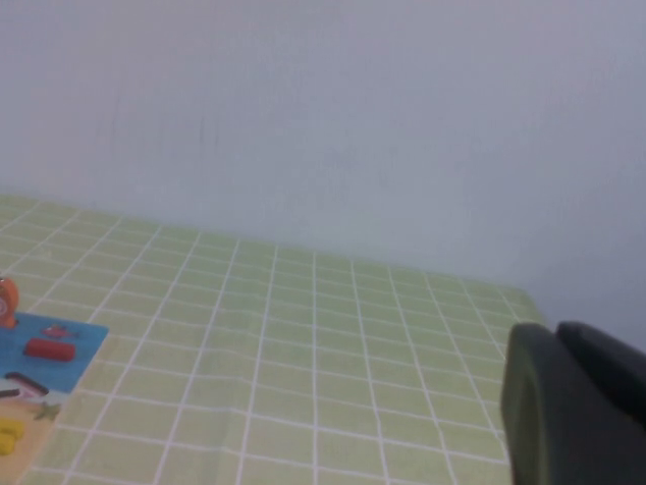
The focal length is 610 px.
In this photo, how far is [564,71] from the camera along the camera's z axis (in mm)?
695

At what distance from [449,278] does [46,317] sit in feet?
1.570

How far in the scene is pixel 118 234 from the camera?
69.4 cm

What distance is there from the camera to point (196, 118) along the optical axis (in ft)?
2.325

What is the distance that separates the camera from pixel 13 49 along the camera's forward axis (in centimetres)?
67.7

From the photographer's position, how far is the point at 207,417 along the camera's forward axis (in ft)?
1.386

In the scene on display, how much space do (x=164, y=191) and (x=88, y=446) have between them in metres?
0.416

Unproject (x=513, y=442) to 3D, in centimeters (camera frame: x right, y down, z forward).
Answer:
(3.4, 3.6, 11.1)

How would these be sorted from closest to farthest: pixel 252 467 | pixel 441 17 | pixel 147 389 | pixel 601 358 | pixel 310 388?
1. pixel 601 358
2. pixel 252 467
3. pixel 147 389
4. pixel 310 388
5. pixel 441 17

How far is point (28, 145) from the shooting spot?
0.717m

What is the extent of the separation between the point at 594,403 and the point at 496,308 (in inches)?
25.96

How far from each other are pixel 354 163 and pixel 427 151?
0.284ft

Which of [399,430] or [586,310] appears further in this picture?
[586,310]

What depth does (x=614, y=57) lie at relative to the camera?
693 millimetres

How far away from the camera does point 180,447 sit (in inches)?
15.29

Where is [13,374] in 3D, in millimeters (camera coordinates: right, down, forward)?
(-210, 90, 418)

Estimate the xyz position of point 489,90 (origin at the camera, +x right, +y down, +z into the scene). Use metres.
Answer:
(0.187, -0.171, 0.700)

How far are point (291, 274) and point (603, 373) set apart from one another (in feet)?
1.967

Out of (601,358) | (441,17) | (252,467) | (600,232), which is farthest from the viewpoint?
(600,232)

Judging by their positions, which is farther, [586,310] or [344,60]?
[586,310]

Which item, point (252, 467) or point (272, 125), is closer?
point (252, 467)

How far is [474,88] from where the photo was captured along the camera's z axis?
27.50 inches

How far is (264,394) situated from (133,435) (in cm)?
10.3
